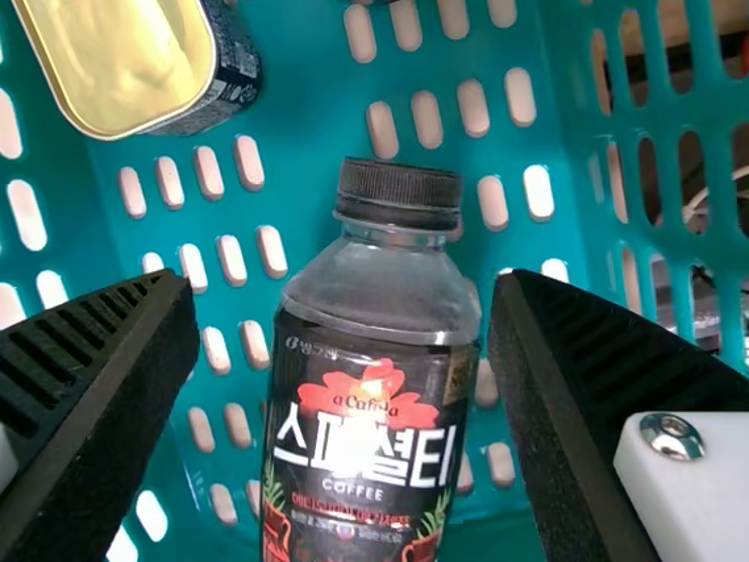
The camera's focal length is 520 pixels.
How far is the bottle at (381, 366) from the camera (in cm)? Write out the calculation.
Real size ≈ 6.0 cm
Edges: (273, 356), (475, 376)
Size in pixels = sqrt((475 - 273)^2 + (376 - 356)^2) = 203 px
Distance = focal length * real size / size in pixels = 520 * 6.0 / 203 = 15.4 cm
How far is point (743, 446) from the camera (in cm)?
6.3
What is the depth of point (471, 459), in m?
0.22
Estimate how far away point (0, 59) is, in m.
0.18
